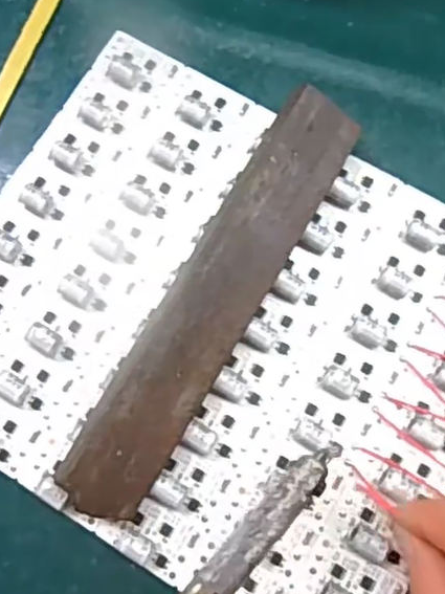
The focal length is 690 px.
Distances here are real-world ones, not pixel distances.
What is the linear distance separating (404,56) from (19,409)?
9.74 inches

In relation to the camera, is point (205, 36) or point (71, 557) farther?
point (205, 36)

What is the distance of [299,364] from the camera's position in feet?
1.002

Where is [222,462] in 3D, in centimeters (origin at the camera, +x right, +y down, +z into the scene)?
(0.0, 7.0, 29.7)

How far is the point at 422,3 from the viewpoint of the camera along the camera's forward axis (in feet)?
1.130

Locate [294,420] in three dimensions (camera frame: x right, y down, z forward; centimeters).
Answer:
(3.1, 5.3, 30.1)

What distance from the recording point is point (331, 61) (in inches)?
13.23

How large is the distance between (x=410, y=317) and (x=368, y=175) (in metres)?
0.069

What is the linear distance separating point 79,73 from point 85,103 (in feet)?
0.069

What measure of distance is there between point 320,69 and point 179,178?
8.9cm

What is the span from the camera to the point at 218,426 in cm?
29.9

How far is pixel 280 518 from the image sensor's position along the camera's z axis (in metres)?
0.235

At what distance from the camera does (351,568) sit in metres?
0.289

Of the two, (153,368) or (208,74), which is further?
(208,74)

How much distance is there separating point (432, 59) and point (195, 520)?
0.796ft

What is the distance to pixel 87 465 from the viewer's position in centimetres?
26.9

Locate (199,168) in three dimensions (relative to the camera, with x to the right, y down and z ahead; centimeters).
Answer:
(-1.1, -6.1, 32.3)

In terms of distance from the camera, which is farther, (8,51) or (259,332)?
(8,51)

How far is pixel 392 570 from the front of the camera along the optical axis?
289 millimetres

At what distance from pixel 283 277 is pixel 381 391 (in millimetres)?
65

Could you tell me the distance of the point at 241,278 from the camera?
0.960 ft
